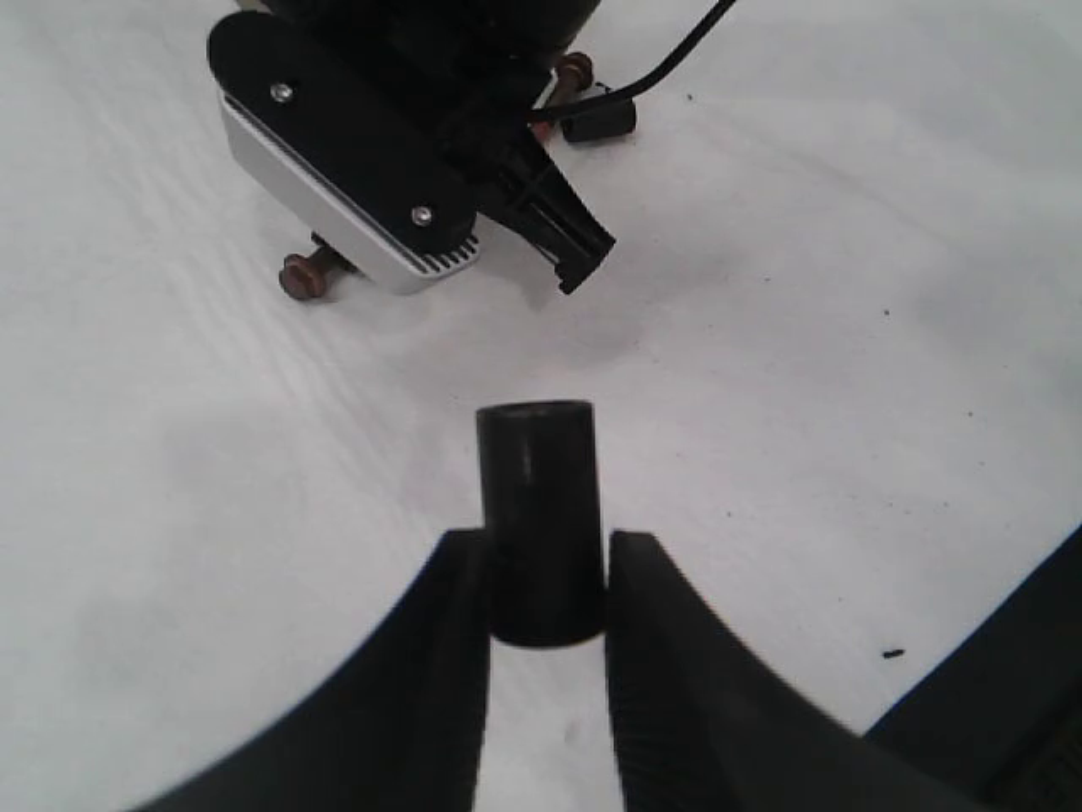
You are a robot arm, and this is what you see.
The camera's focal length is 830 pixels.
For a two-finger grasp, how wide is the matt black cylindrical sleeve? Maybe 1.7 cm.
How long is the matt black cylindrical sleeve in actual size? Probably 3.4 cm.
